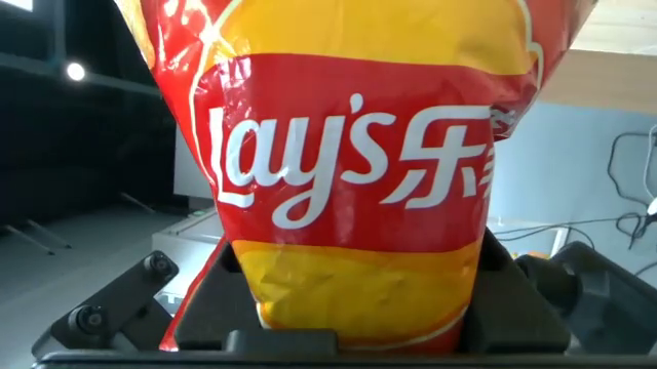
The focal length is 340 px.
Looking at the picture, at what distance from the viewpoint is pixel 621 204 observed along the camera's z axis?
4.763 feet

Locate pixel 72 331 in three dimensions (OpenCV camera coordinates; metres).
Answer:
(-0.144, 0.083, 0.187)

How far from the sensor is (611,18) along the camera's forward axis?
0.264m

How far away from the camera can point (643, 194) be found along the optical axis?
4.483 feet

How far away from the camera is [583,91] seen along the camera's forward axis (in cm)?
108.1

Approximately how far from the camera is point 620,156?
57.31 inches

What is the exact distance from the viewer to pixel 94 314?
0.655 feet

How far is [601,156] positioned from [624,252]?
1.425 feet

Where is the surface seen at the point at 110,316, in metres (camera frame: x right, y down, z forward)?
(-0.135, 0.081, 0.206)

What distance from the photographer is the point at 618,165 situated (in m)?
1.465

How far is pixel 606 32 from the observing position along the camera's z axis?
1.012 ft

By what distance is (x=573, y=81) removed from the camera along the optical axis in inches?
42.11

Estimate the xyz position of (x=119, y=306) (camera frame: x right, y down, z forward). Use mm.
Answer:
(-134, 78, 213)

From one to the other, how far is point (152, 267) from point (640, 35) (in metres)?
0.472

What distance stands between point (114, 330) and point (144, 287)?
34mm
